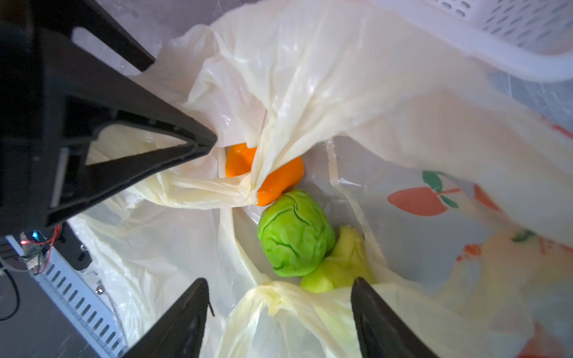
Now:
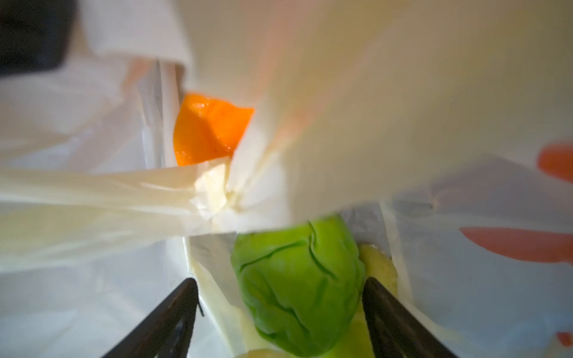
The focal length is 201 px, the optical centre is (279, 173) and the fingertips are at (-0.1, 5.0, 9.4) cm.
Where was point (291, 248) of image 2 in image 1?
[285, 212]
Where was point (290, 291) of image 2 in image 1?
[287, 234]
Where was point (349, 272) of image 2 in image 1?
[318, 222]
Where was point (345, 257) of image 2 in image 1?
[314, 215]
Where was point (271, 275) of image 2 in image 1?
[276, 228]
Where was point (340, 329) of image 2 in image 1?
[314, 252]
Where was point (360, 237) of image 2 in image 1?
[338, 221]
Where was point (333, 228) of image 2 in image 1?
[307, 202]
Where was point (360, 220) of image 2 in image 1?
[337, 211]
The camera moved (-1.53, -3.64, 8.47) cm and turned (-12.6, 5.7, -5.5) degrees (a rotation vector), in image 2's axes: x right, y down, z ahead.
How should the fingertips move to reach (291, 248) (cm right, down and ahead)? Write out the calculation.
Same point in image 1: (285, 212)
Lens distortion: small
Corrected for the turn = (285, 212) rotated by (12.6, -5.7, 5.5) degrees = (263, 167)
Shift in y = 167 - 248 = -81 px
Pixels from centre = 167 - 173 = -6 px
Depth = (focal length · move down - pixels from centre · move ahead) / shift = (201 · (-3.64) - (-6) · 8.47) / (-81) = (-731.64 - (-50.82)) / (-81) = -680.82 / (-81) = 8.4 cm
Right of the camera ≈ 0.5 cm
Down from the camera ≈ 2.9 cm
Offset = (right, down, depth) - fingertips = (0.5, 2.9, 8.4) - (-0.1, 5.0, 9.4) = (0.6, -2.1, -1.0) cm
Would closing now pinch that exact spot? no
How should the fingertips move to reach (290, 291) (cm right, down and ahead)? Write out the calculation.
Same point in image 1: (287, 234)
Lens distortion: small
Corrected for the turn = (287, 234) rotated by (12.6, -5.7, 5.5) degrees = (263, 188)
Shift in y = 188 - 291 = -103 px
Pixels from centre = 188 - 173 = 15 px
Depth = (focal length · move down - pixels from centre · move ahead) / shift = (201 · (-3.64) - 15 · 8.47) / (-103) = (-731.64 - 127.05) / (-103) = -858.69 / (-103) = 8.3 cm
Right of the camera ≈ 0.4 cm
Down from the camera ≈ 4.6 cm
Offset = (right, down, depth) - fingertips = (0.4, 4.6, 8.3) - (-0.1, 5.0, 9.4) = (0.5, -0.4, -1.1) cm
Would closing now pinch that exact spot? yes
